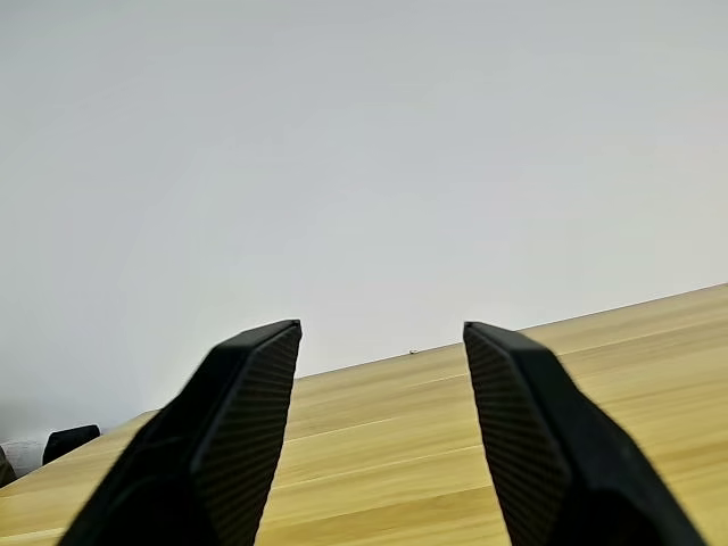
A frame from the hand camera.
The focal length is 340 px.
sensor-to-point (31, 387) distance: 0.848 m.
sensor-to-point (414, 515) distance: 0.289 m.
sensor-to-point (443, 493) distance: 0.310 m.
